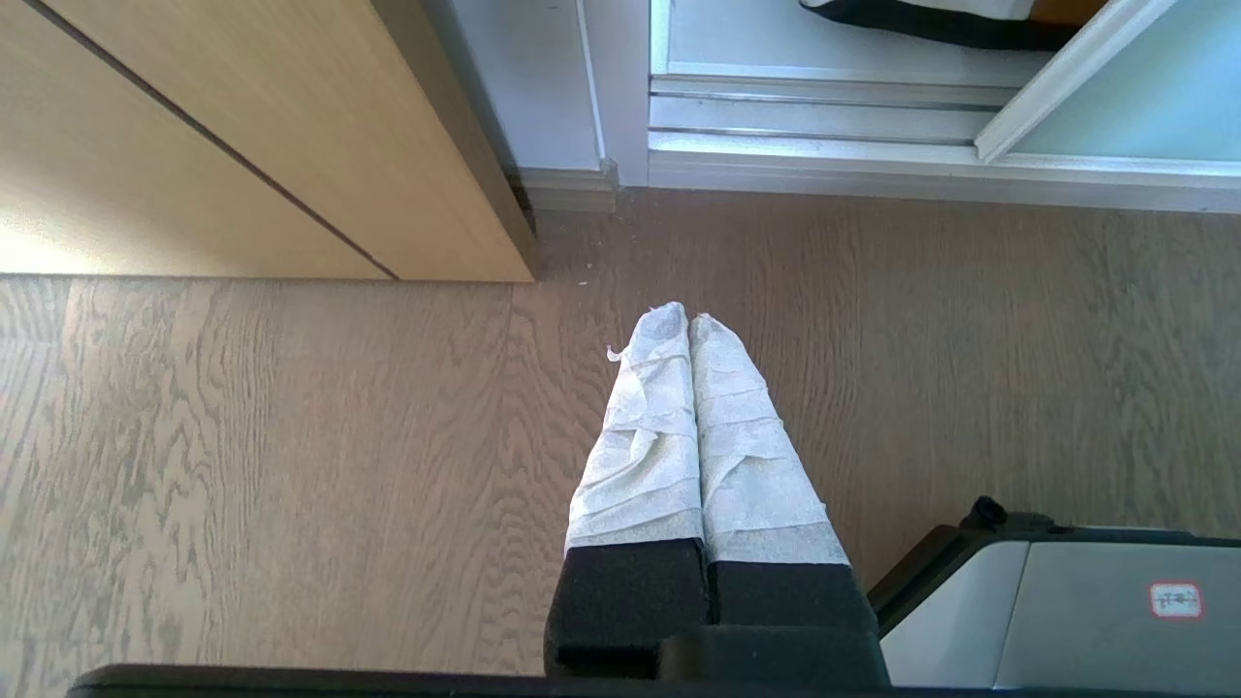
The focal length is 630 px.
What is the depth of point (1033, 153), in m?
0.664
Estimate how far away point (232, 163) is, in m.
0.448
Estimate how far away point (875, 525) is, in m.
0.681
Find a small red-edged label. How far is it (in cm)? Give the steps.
Pixel: (1174, 594)
Opposite edges: (1150, 600), (1202, 600)
Apparent size = 1202 - 1150 = 52 px
True size ≈ 3.4 cm
Distance = focal length * true size / apparent size = 630 * 3.4 / 52 = 41.2 cm
